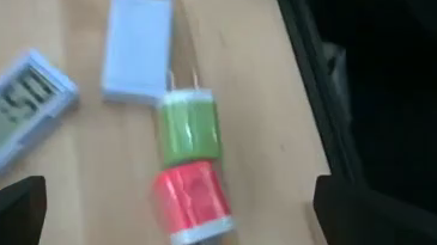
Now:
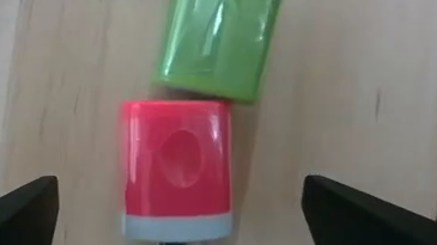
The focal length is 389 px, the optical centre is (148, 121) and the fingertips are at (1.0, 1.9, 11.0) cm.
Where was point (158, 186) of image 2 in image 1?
[193, 209]
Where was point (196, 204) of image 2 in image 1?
[215, 212]
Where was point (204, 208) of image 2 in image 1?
[219, 213]
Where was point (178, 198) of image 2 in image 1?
[205, 212]
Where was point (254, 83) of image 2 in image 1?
[218, 147]
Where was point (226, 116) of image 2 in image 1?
[212, 167]
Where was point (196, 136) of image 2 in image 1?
[202, 178]
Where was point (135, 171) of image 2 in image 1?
[178, 204]
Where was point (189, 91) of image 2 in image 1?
[189, 159]
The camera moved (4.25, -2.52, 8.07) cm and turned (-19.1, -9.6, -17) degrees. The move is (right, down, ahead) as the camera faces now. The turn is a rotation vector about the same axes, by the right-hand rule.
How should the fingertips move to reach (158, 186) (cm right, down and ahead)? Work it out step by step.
Match in image 1: (193, 209)
Lens distortion: small
Without the rotation = (193, 209) rotated by (19.1, 9.6, 17) degrees = (250, 99)
Parallax in x = 250 - 158 = 92 px
Pixels from centre = 250 - 148 = 102 px
Depth = (focal length * move right - pixels from centre * move ahead) / parallax = (389 * 4.25 - 102 * 8.07) / 92 = (1653.25 - 823.14) / 92 = 830.11 / 92 = 9.0 cm
Right of the camera = (x - centre x) * depth / focal length = (158 - 148) * 9.0 / 389 = 0.2 cm
Down from the camera = (y - centre y) * depth / focal length = (186 - 121) * 9.0 / 389 = 1.5 cm
From the fingertips = (right, down, depth) - fingertips = (0.2, 1.5, 9.0) - (1.0, 1.9, 11.0) = (-0.8, -0.4, -2.0) cm
Would closing now pinch that exact spot? maybe
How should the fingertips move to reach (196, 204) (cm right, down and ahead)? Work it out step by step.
Match in image 1: (215, 212)
Lens distortion: small
Without the rotation = (215, 212) rotated by (19.1, 9.6, 17) degrees = (270, 109)
Parallax in y = 109 - 204 = -95 px
Pixels from centre = 109 - 121 = -12 px
Depth = (focal length * move down - pixels from centre * move ahead) / parallax = (389 * (-2.52) - (-12) * 8.07) / (-95) = (-980.28 - (-96.84)) / (-95) = -883.44 / (-95) = 9.3 cm
Right of the camera = (x - centre x) * depth / focal length = (196 - 148) * 9.3 / 389 = 1.1 cm
Down from the camera = (y - centre y) * depth / focal length = (204 - 121) * 9.3 / 389 = 2.0 cm
From the fingertips = (right, down, depth) - fingertips = (1.1, 2.0, 9.3) - (1.0, 1.9, 11.0) = (0.1, 0.1, -1.7) cm
Would closing now pinch that exact spot? yes
